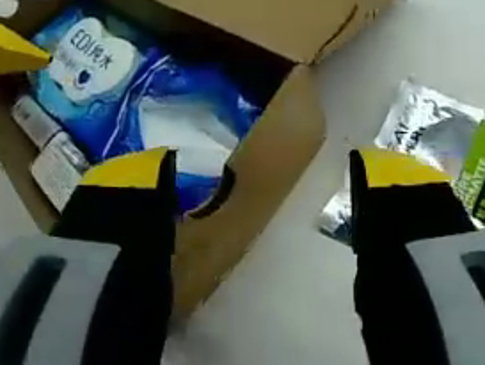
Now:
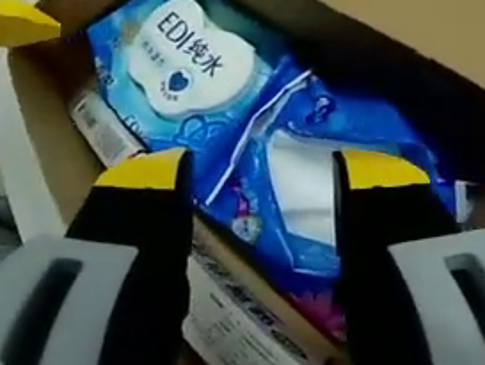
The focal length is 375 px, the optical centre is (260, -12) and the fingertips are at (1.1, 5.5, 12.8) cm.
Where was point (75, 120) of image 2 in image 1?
[14, 117]
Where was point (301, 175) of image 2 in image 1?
[170, 128]
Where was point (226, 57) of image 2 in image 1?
[115, 55]
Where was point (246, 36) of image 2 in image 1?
[129, 39]
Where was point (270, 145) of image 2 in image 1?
[141, 108]
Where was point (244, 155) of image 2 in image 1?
[125, 119]
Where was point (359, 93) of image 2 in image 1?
[200, 65]
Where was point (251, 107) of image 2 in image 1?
[128, 85]
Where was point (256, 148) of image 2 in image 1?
[133, 113]
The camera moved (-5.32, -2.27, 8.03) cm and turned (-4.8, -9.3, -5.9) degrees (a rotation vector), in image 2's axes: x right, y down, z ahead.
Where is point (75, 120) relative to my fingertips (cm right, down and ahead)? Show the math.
Same point in image 1: (14, 117)
Lens distortion: too large to triangulate
Depth ≈ 23.1 cm
Right of the camera ≈ -13.1 cm
Down from the camera ≈ 9.3 cm
From the fingertips = (right, down, depth) - fingertips = (-13.1, 9.3, 23.1) - (1.1, 5.5, 12.8) = (-14.2, 3.8, 10.3) cm
Between the fingers? no
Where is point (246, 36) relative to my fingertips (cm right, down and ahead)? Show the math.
Same point in image 1: (129, 39)
Lens distortion: too large to triangulate
Depth ≈ 24.1 cm
Right of the camera = (x - centre x) × depth / focal length = (246 - 260) × 24.1 / 375 = -0.9 cm
Down from the camera = (y - centre y) × depth / focal length = (36 - (-12)) × 24.1 / 375 = 3.1 cm
From the fingertips = (right, down, depth) - fingertips = (-0.9, 3.1, 24.1) - (1.1, 5.5, 12.8) = (-2.0, -2.4, 11.3) cm
Between the fingers? no
